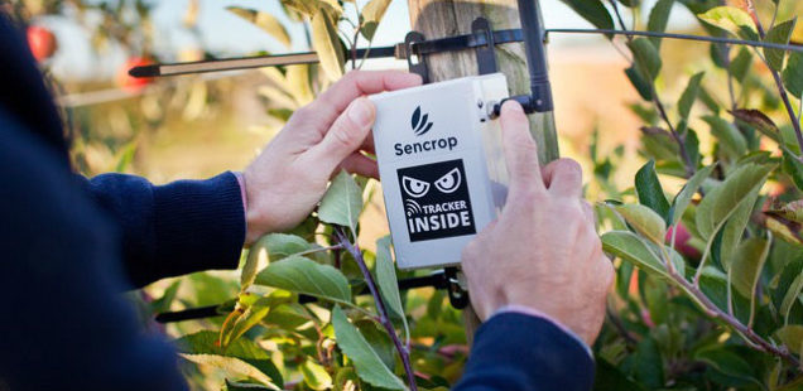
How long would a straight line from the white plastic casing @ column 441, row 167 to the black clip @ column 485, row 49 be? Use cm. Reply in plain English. As the crow flies, the white plastic casing @ column 441, row 167 to the black clip @ column 485, row 49 is 11.4cm.
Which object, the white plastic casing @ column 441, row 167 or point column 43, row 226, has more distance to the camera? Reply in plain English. Seen from the camera, of the white plastic casing @ column 441, row 167 and point column 43, row 226 the further one is the white plastic casing @ column 441, row 167.
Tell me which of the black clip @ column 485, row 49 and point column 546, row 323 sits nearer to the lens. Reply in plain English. Between the black clip @ column 485, row 49 and point column 546, row 323, the one more in the foreground is point column 546, row 323.
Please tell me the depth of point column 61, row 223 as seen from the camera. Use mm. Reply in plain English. The depth of point column 61, row 223 is 879mm.
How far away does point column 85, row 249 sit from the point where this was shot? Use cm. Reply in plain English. Relative to the camera, point column 85, row 249 sits at a depth of 88.7cm.
